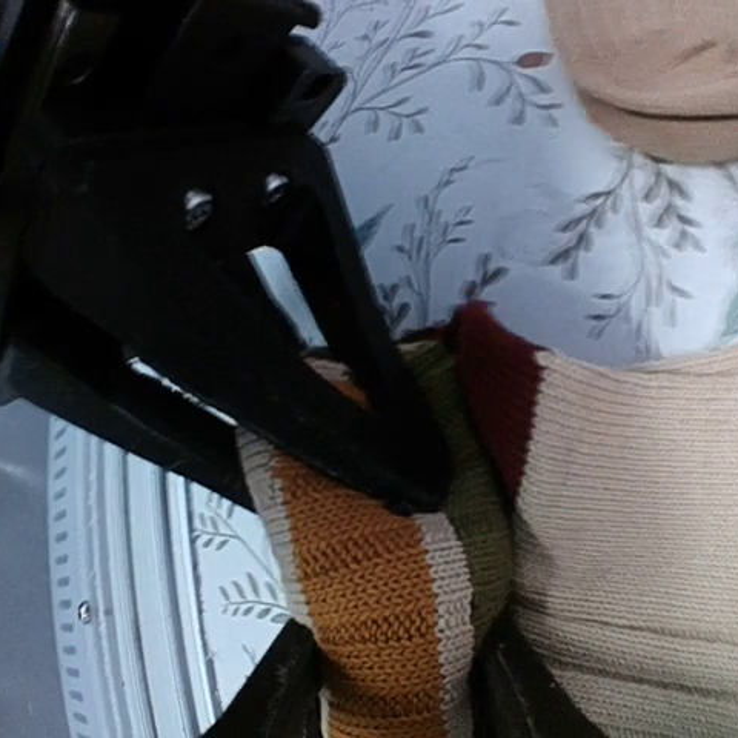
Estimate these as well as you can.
[request] Which edge of the brown sock at column 691, row 80, left or right as the camera sees it, should a person grab to hold it at the end farthest from the gripper?
[reply] right
[request] Turn this picture through a half turn: is the brown sock at column 691, row 80 then on the left or right of it?
[reply] left
[request] To push the beige knit at column 698, row 506 out of the shot without it ever being centred, should the camera turn right or left?
[reply] left
